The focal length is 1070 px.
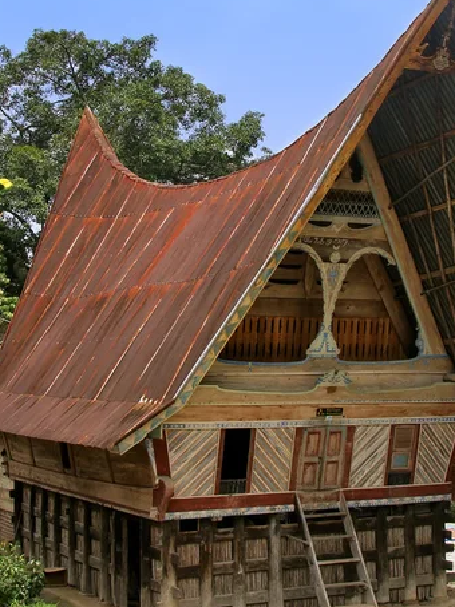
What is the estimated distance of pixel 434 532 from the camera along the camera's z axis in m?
17.8

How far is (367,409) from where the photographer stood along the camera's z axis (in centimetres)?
1668

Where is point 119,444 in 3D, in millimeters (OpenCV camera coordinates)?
(-1373, 1800, 13738)

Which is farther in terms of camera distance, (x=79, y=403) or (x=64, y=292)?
(x=64, y=292)

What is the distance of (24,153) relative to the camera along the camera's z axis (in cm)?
3970

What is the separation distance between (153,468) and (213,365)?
1.78 m

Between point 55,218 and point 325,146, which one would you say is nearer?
point 325,146

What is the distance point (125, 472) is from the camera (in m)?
16.0

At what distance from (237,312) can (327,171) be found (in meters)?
2.26

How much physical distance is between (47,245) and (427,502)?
10014 millimetres

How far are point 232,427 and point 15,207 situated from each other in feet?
81.5

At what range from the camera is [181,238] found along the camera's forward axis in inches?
717

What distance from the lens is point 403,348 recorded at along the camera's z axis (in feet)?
58.5

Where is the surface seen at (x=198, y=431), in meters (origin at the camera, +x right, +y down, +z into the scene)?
(-0.41, 1.81, 15.26)

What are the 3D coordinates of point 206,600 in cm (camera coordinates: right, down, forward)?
(-30, 427, 1547)

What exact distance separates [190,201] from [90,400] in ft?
15.4

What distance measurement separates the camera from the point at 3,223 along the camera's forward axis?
39514 mm

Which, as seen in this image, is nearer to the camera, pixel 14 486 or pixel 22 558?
pixel 22 558

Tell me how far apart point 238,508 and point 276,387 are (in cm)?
188

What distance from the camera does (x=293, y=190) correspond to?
15.3 meters

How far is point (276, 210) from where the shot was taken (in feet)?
50.7
